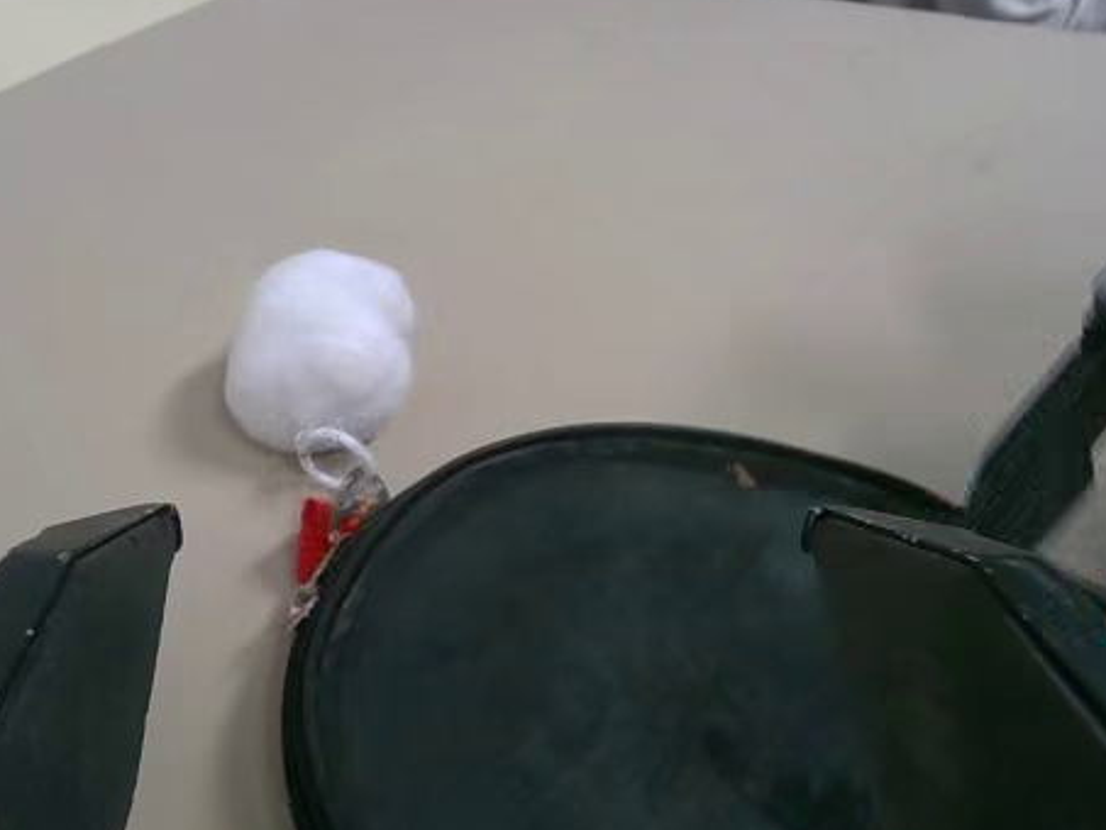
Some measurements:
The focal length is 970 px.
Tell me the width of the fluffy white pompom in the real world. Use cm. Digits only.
5.0
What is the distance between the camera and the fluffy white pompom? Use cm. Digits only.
26.2
